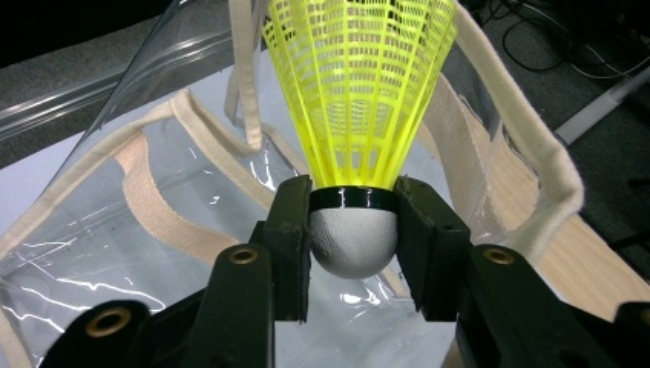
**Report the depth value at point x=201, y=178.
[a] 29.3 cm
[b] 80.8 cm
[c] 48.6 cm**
a

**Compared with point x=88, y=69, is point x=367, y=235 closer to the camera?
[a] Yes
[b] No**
a

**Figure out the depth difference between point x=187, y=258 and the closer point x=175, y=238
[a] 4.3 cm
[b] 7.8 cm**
b

